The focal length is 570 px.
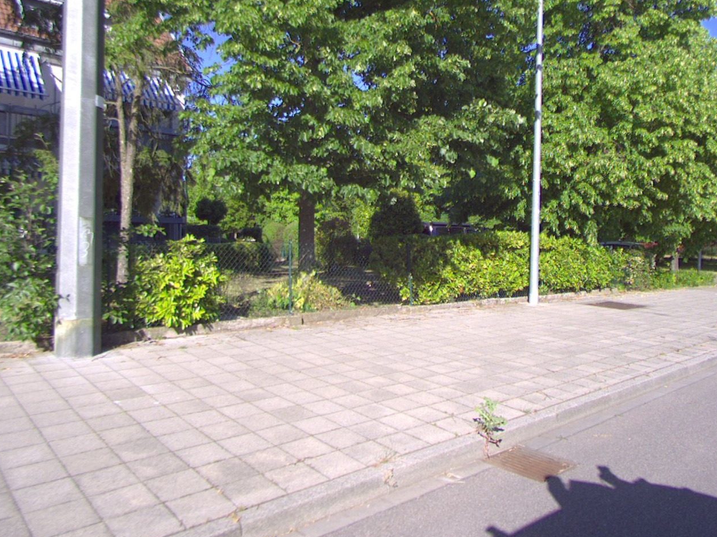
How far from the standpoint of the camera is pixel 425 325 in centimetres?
840

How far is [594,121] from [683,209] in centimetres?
421

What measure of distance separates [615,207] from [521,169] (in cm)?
283

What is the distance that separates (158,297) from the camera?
23.0 ft

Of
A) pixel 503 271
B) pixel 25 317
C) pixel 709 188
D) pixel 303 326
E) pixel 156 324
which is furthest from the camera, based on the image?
pixel 709 188

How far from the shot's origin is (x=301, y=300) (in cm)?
905

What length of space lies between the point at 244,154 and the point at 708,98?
10.6 m

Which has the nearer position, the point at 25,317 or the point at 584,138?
the point at 25,317

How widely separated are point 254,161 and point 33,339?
311 centimetres

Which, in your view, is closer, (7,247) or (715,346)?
(7,247)

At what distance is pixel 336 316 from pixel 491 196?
21.4 feet

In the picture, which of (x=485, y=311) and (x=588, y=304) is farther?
(x=588, y=304)

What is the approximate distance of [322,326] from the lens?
8060mm

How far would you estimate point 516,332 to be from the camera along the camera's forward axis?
8067 mm

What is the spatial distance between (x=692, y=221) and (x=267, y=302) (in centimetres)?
1566

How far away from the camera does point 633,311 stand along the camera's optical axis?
1092cm

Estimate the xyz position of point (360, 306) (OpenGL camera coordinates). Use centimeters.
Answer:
(2, -59, -914)

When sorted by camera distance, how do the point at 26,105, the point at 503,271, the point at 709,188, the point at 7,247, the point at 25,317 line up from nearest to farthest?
the point at 7,247
the point at 25,317
the point at 503,271
the point at 709,188
the point at 26,105

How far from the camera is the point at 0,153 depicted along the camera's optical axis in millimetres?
9974

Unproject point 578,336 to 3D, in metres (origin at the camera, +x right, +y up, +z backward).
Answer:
(3.08, -0.92, -8.01)

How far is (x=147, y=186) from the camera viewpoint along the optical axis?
12142 mm

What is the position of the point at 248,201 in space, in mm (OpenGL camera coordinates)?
(-1570, 933, -8069)

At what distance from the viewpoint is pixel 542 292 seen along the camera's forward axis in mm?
12685
